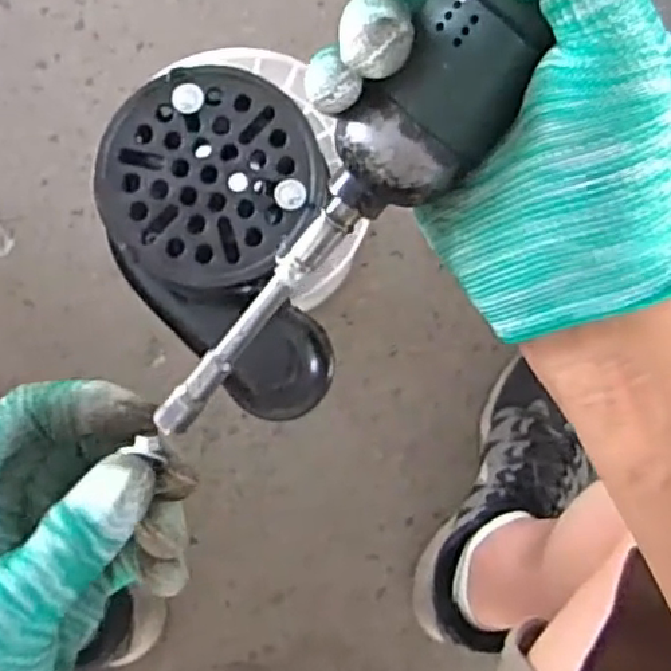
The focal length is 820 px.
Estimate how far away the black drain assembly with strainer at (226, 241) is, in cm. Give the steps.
Edges: (242, 69), (242, 409)
True span: about 21.9 cm
Span in pixels = 409 - 69 = 340 px
Distance = focal length * true span / span in pixels = 820 * 21.9 / 340 = 52.8 cm
